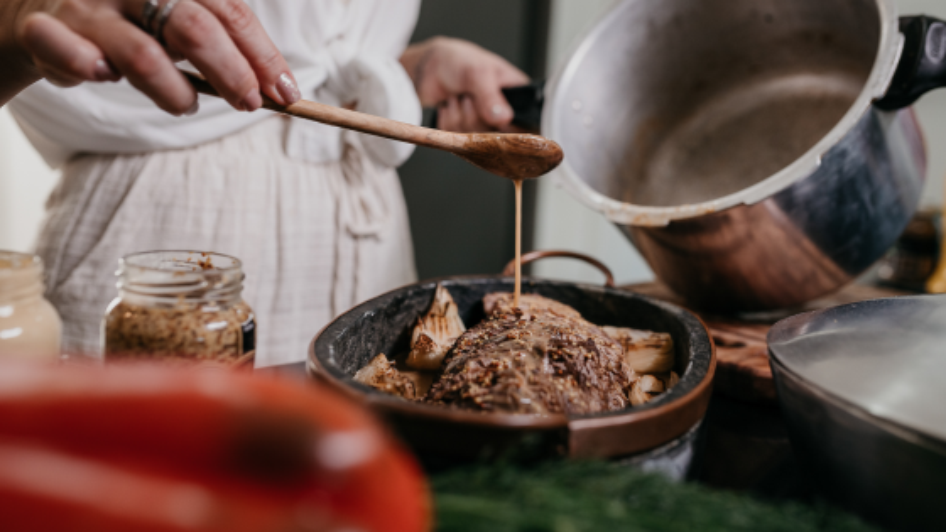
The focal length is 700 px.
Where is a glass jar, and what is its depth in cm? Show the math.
Pixel: (179, 311)
Opposite edges: (108, 306), (254, 316)
Apparent size = sqrt((254 - 108)^2 + (316 - 306)^2) = 146 px
True size ≈ 7.4 cm
Distance = focal length * true size / apparent size = 700 * 7.4 / 146 = 35.5 cm
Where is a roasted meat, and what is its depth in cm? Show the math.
Pixel: (534, 362)
Opposite edges: (445, 360), (629, 365)
Apparent size = sqrt((629 - 445)^2 + (365 - 360)^2) = 184 px
True size ≈ 11.3 cm
Distance = focal length * true size / apparent size = 700 * 11.3 / 184 = 43.0 cm
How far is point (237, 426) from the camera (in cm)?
21.3
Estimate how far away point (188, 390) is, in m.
0.22
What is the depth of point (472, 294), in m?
0.59
